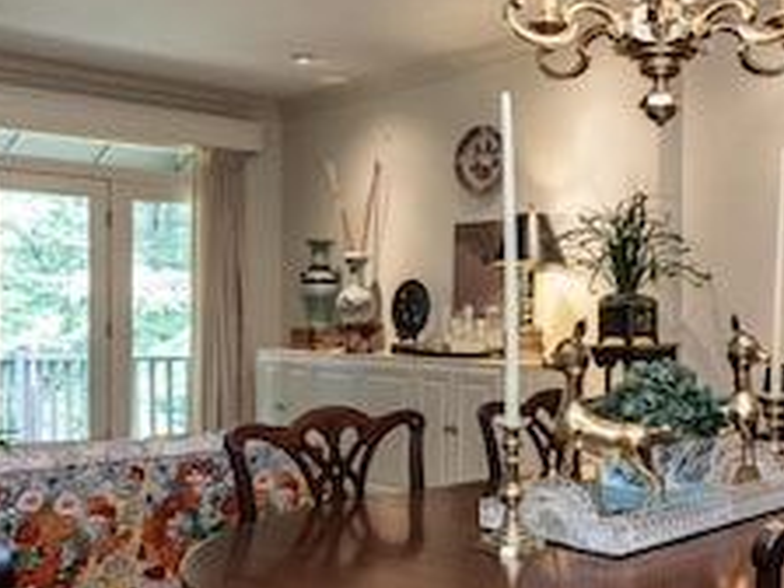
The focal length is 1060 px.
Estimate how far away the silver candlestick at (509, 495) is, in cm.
185.5
